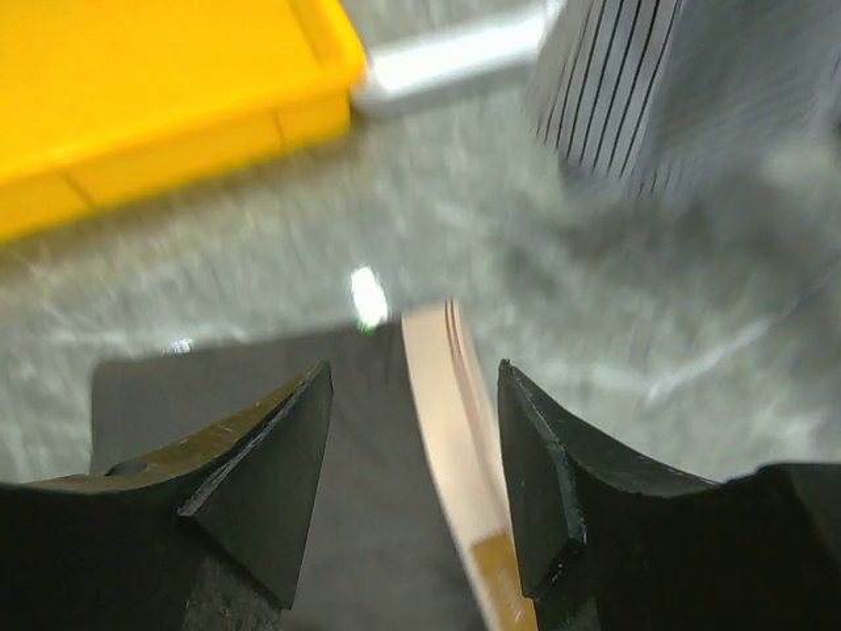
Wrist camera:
Horizontally speaking, is the ochre label right of the tool tip? Return a boolean.
Answer:
True
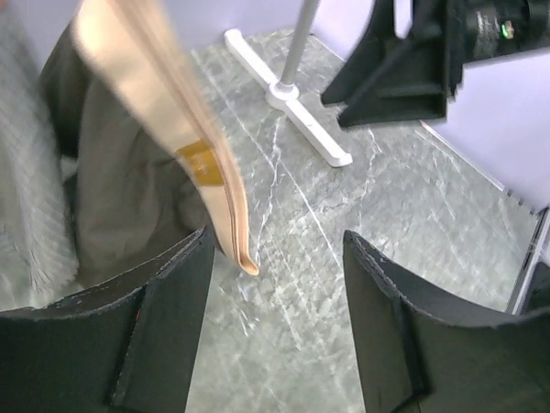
Horizontally speaking, is the grey fabric located at column 38, row 252 right of the tool tip? Return a boolean.
Answer:
False
